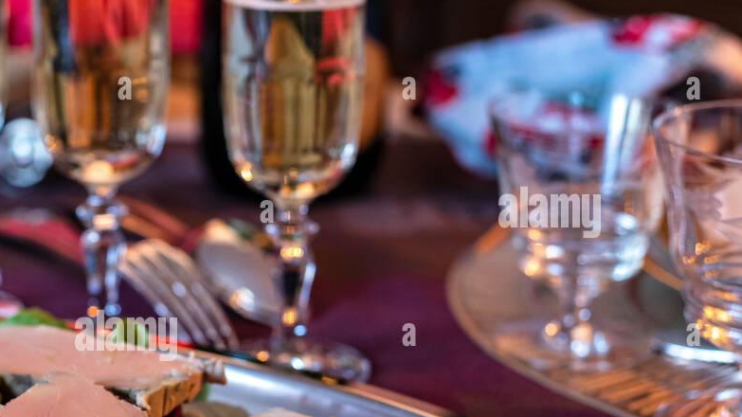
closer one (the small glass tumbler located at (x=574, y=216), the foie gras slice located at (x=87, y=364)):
The foie gras slice
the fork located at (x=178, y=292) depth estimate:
34.3 in
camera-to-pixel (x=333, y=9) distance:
31.0 in
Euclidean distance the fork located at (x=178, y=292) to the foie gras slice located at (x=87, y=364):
6.5 in
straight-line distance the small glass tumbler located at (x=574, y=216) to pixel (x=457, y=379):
3.7 in
